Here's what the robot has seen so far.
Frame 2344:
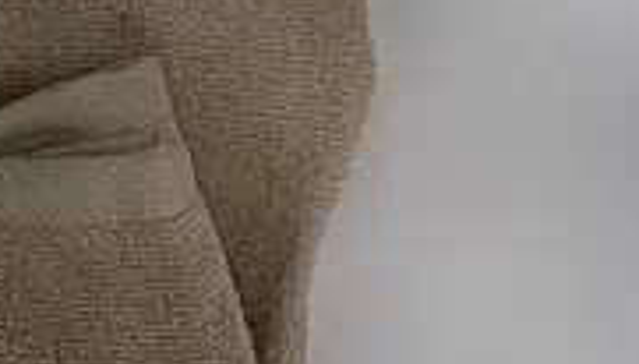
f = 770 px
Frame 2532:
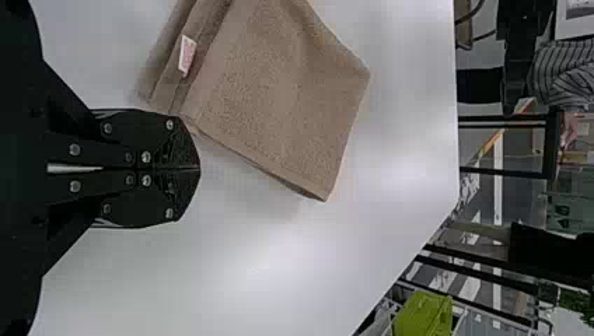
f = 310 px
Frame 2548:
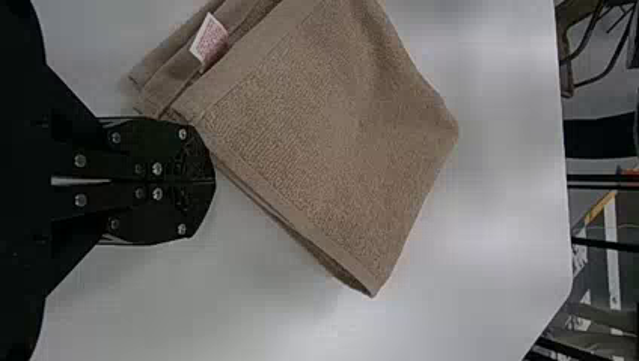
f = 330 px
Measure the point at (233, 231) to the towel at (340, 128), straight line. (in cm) Straight line: 11.2 cm.
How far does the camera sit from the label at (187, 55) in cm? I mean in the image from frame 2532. Close to 24.2 cm.
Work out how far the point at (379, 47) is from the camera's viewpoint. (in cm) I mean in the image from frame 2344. 25.2 cm or so.
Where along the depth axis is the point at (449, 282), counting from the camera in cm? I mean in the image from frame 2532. Roughly 349.7 cm from the viewpoint.
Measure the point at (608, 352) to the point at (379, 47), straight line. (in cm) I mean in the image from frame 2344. Approximately 16.2 cm.
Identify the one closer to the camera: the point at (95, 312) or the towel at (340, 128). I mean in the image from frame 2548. The point at (95, 312) is the nearer one.
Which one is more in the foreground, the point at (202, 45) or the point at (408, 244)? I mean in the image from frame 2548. The point at (202, 45) sits closer.
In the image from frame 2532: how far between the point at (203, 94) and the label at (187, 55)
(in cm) About 3.3 cm apart.
